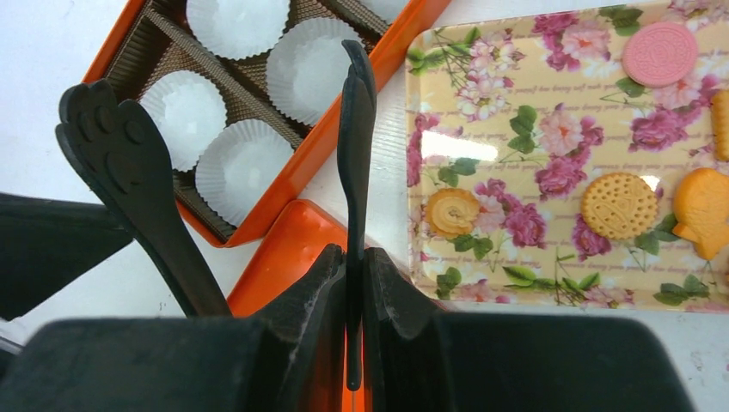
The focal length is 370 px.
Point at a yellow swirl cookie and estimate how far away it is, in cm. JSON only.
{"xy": [618, 197], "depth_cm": 26.3}
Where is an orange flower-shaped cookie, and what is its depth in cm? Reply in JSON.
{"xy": [451, 209], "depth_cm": 30.1}
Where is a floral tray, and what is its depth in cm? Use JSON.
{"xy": [532, 119], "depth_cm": 28.5}
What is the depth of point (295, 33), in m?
0.31
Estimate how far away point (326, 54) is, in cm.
32.3
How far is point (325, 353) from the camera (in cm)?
6.8
